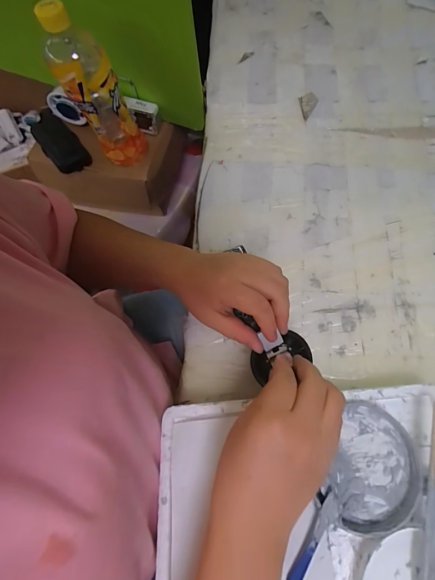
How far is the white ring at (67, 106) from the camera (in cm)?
51.3
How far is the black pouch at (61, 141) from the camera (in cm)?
49.7
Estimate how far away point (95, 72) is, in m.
0.39
